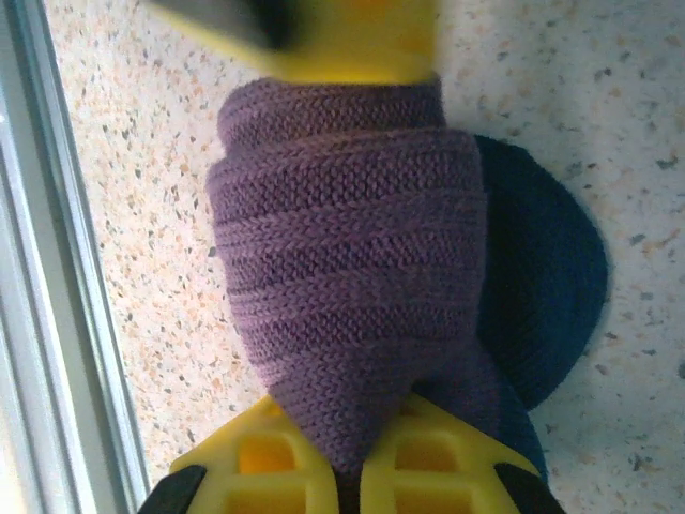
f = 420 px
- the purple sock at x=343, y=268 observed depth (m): 0.068
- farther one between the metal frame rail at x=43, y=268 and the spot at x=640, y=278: metal frame rail at x=43, y=268
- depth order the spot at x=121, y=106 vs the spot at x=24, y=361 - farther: spot at x=24, y=361
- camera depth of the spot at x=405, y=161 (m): 0.067
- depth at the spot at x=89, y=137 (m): 0.174
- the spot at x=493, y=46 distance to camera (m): 0.103
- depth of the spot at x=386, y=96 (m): 0.066
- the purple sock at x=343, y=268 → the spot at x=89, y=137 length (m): 0.159
